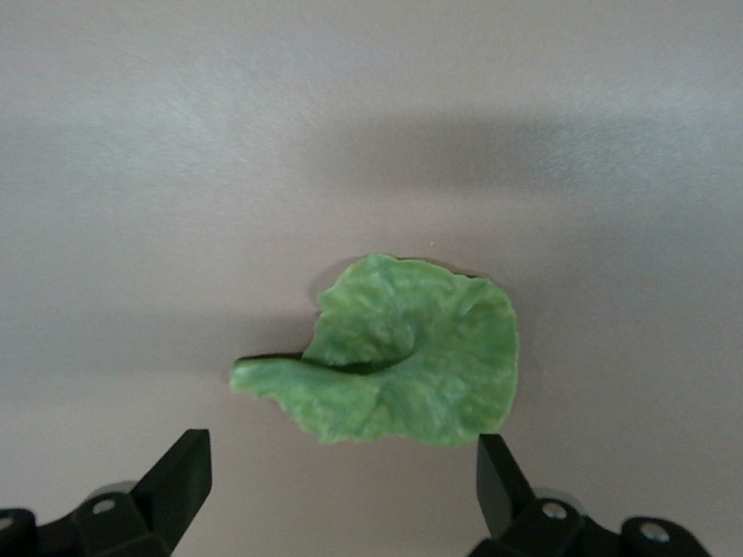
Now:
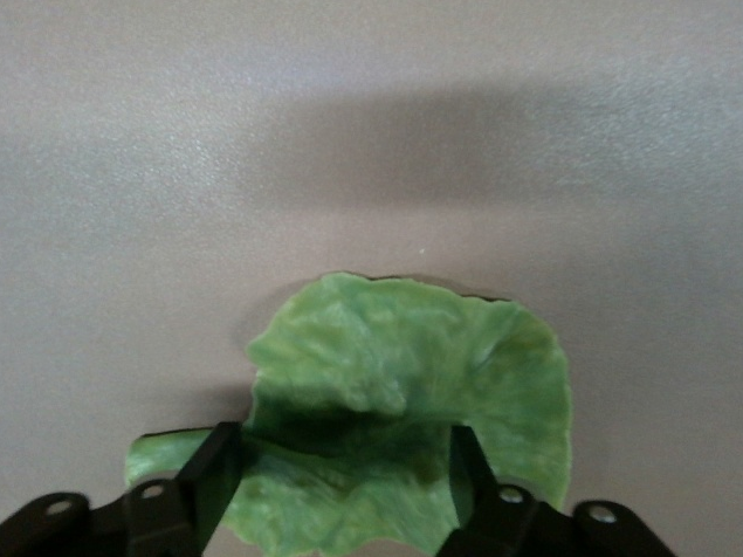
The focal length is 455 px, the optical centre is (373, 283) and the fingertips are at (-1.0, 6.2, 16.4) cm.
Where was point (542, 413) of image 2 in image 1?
[500, 350]
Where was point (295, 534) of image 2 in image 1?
[339, 425]
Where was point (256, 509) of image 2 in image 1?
[313, 410]
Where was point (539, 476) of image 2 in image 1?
[496, 390]
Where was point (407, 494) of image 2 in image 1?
[412, 398]
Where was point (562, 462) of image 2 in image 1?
[511, 381]
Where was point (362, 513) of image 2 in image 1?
[381, 415]
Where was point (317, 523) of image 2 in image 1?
[353, 418]
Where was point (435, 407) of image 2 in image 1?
[433, 343]
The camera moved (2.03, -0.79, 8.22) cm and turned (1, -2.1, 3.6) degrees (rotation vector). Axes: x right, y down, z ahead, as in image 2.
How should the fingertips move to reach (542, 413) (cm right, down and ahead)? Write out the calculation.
Same point in image 1: (500, 350)
Lens distortion: small
With the camera's turn undone = (500, 350) rotated by (-1, 2.1, -3.6) degrees = (523, 350)
Shift in y = 350 - 413 = -63 px
Pixels from centre = 350 - 283 = 67 px
Depth = (focal length * move down - pixels from centre * move ahead) / shift = (455 * (-0.79) - 67 * 8.22) / (-63) = (-359.45 - 550.74) / (-63) = -910.19 / (-63) = 14.4 cm
Right of the camera = (x - centre x) * depth / focal length = (542 - 373) * 14.4 / 455 = 5.3 cm
Down from the camera = (y - centre y) * depth / focal length = (413 - 283) * 14.4 / 455 = 4.1 cm
Offset = (right, down, depth) - fingertips = (5.3, 4.1, 14.4) - (-1.0, 6.2, 16.4) = (6.3, -2.1, -2.0) cm
Between the fingers? no
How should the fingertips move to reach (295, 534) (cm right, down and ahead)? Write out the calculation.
Same point in image 1: (339, 425)
Lens distortion: small
With the camera's turn undone = (339, 425) rotated by (-1, 2.1, -3.6) degrees = (365, 435)
Shift in y = 435 - 534 = -99 px
Pixels from centre = 435 - 283 = 152 px
Depth = (focal length * move down - pixels from centre * move ahead) / shift = (455 * (-0.79) - 152 * 8.22) / (-99) = (-359.45 - 1249.44) / (-99) = -1608.89 / (-99) = 16.3 cm
Right of the camera = (x - centre x) * depth / focal length = (295 - 373) * 16.3 / 455 = -2.8 cm
Down from the camera = (y - centre y) * depth / focal length = (534 - 283) * 16.3 / 455 = 9.0 cm
Offset = (right, down, depth) - fingertips = (-2.8, 9.0, 16.3) - (-1.0, 6.2, 16.4) = (-1.8, 2.8, -0.1) cm
Between the fingers? no
